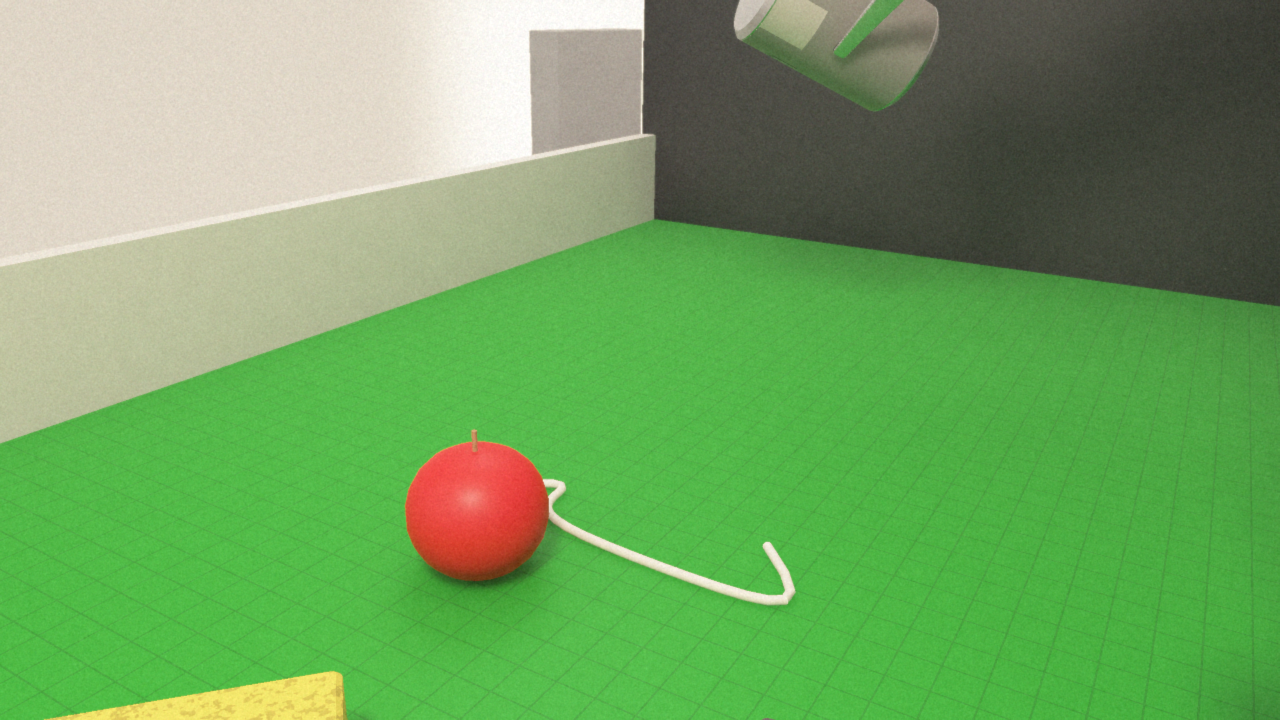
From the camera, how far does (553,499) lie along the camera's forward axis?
0.52 m

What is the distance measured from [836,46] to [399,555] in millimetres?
386

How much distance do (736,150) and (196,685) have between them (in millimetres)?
898

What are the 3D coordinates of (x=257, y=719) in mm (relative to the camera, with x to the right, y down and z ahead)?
(-123, 115, 305)

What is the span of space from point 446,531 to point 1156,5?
0.83 meters

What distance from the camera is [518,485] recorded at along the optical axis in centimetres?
43.2

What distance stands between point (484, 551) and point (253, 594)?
112 mm

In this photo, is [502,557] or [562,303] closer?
[502,557]

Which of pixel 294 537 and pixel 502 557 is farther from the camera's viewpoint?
pixel 294 537

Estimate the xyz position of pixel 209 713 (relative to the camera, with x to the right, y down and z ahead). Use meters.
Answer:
(-0.139, 0.114, 0.308)

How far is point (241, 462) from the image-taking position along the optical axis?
1.848ft

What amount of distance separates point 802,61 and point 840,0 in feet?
0.14

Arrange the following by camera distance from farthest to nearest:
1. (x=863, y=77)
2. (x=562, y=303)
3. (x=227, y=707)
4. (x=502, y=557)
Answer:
(x=562, y=303) > (x=863, y=77) > (x=502, y=557) > (x=227, y=707)

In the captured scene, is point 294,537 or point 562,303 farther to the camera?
point 562,303

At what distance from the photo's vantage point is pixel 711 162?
116.0cm

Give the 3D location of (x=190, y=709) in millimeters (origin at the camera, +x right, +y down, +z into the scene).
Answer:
(-146, 114, 309)

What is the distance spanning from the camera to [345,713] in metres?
0.33

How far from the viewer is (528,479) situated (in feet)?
1.44

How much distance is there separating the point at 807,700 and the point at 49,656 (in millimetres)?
312

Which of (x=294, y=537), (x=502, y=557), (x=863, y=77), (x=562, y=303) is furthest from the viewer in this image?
(x=562, y=303)

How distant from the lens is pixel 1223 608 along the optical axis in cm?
44.0

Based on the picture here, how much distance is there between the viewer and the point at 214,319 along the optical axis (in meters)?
0.69

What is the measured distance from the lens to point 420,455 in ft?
1.89
